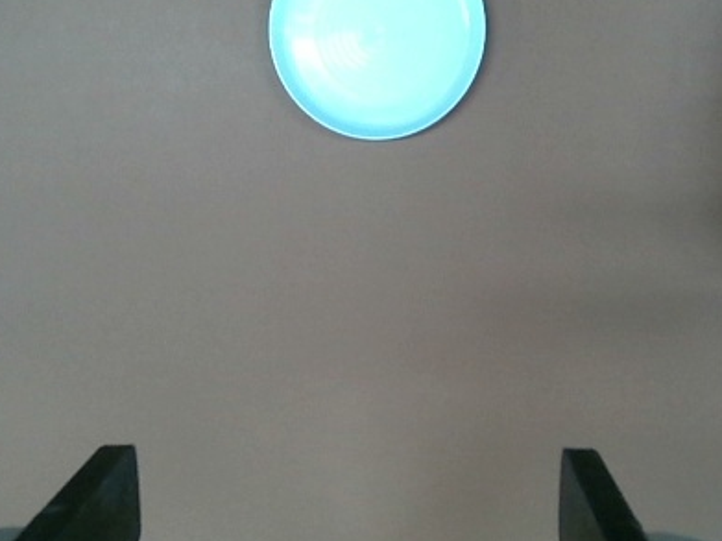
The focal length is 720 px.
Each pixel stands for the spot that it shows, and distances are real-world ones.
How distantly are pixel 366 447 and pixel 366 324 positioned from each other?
0.123 metres

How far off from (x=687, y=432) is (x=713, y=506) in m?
0.080

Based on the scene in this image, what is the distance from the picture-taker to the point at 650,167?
61.6 centimetres

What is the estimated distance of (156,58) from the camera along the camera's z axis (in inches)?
25.13

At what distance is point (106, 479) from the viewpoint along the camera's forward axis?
14.0 cm

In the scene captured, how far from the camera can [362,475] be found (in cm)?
70.8

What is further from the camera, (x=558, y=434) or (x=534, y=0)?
(x=558, y=434)

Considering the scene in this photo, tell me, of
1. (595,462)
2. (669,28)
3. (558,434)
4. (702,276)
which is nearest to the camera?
(595,462)

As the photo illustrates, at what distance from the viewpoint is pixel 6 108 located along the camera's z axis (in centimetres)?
66.2

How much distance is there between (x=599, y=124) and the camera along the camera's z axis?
2.009 ft

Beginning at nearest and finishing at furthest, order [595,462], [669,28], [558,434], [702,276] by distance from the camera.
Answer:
1. [595,462]
2. [669,28]
3. [702,276]
4. [558,434]

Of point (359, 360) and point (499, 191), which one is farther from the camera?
point (359, 360)

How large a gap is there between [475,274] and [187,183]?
277 millimetres

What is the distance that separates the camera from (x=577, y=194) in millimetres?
628

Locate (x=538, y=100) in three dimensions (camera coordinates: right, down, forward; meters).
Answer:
(0.156, -0.149, 0.613)

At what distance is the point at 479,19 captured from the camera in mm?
590

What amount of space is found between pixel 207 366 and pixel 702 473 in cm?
48.1

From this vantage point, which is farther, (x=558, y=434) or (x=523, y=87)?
(x=558, y=434)

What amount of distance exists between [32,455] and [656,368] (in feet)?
2.009

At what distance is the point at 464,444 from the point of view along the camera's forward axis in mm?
691

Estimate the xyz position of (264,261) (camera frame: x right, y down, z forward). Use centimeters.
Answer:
(-8.8, -1.0, 67.0)

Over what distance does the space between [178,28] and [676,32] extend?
0.436 metres

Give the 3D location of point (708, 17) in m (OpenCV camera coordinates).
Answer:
(0.297, -0.216, 0.583)
